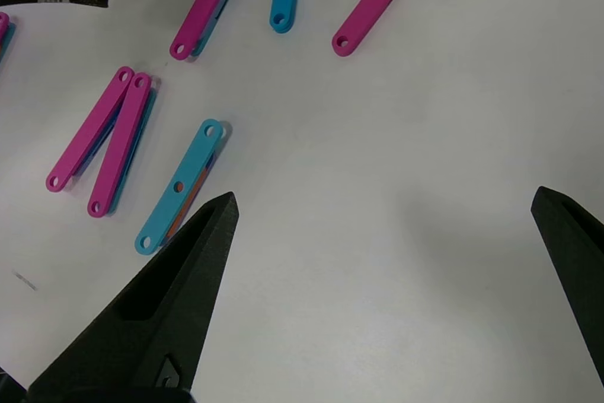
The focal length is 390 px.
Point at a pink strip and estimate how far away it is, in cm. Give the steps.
Location: (130, 114)
Edges: (95, 216), (144, 73)
Size in pixels = √((144 − 95)² + (216 − 73)²) = 151 px
Actual size ≈ 12.8 cm
Distance = focal length × actual size ÷ size in pixels = 390 × 12.8 ÷ 151 = 33.1 cm
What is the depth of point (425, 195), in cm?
25.8
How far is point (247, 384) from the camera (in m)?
0.268
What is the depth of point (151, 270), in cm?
8.8
